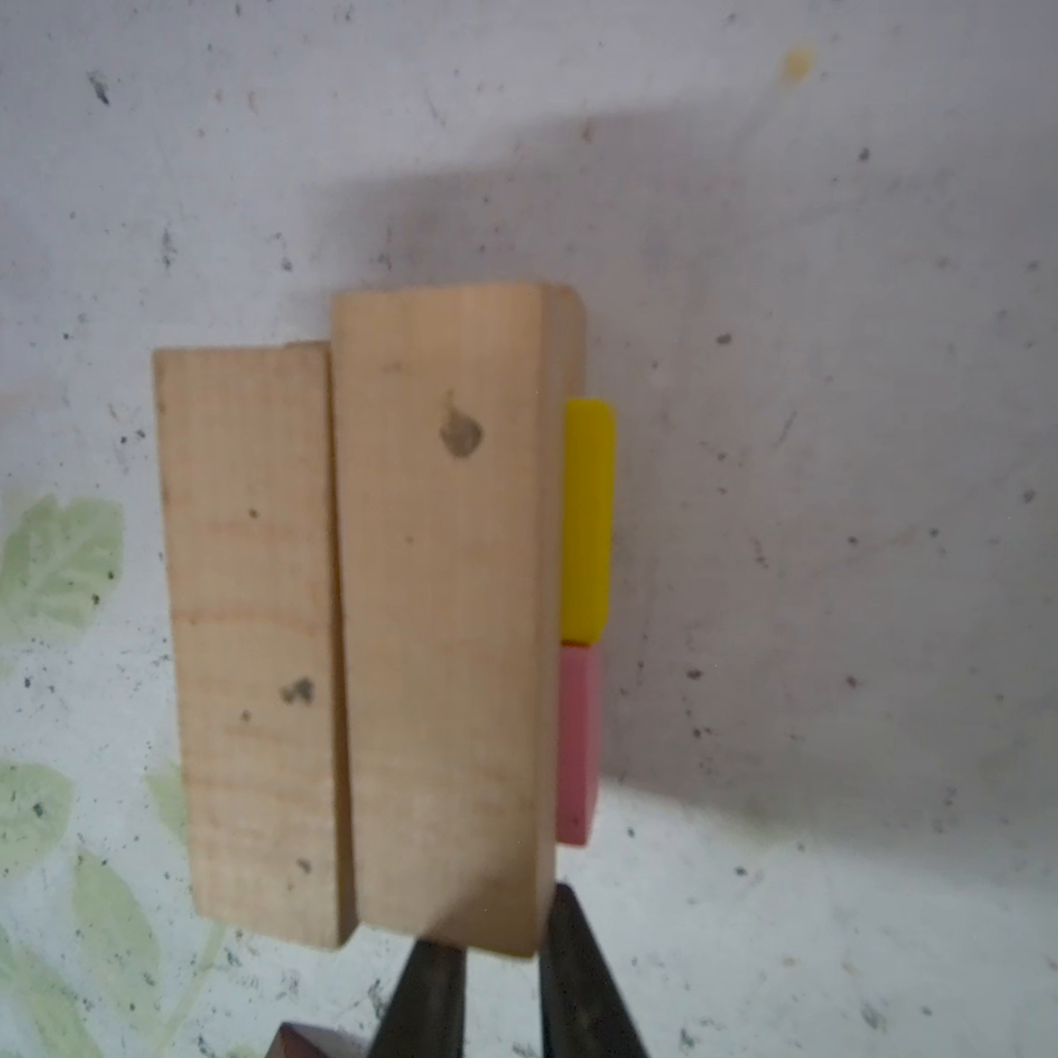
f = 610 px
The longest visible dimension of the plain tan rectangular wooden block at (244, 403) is 7.3 centimeters.
